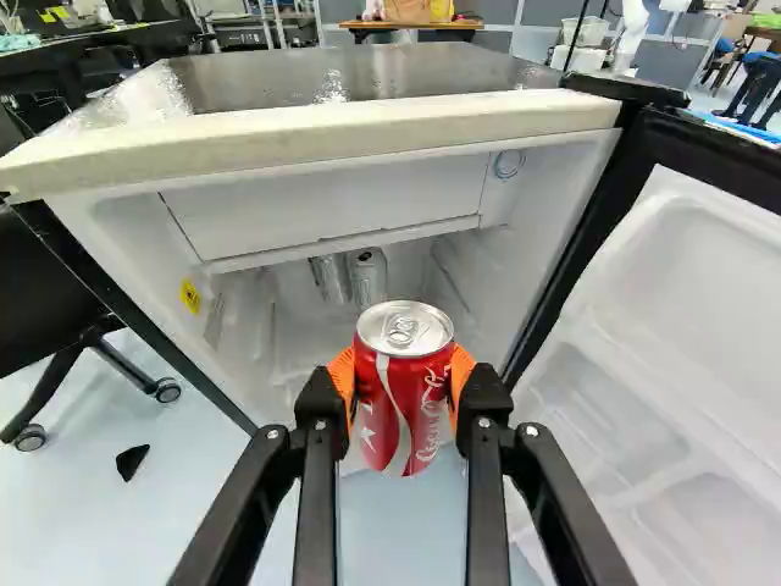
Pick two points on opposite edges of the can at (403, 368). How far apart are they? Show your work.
Physical size ≈ 11.2 cm
Opposite edges: (403, 300), (403, 475)
Apparent size = 475 - 300 = 175 px
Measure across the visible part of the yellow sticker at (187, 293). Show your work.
Physical size ≈ 3.1 cm
Opposite edges: (180, 284), (199, 309)
Apparent size = sqrt((199 - 180)^2 + (309 - 284)^2) = 31 px
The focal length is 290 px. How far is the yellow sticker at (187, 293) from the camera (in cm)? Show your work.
Depth = focal length * physical size / apparent size = 290 * 3.1 / 31 = 29.0 cm
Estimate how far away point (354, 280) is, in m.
0.47
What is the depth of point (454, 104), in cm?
21.5
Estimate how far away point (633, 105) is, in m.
0.23
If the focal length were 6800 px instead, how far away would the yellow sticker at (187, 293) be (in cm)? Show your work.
Depth = focal length * physical size / apparent size = 6800 * 3.1 / 31 = 680.0 cm
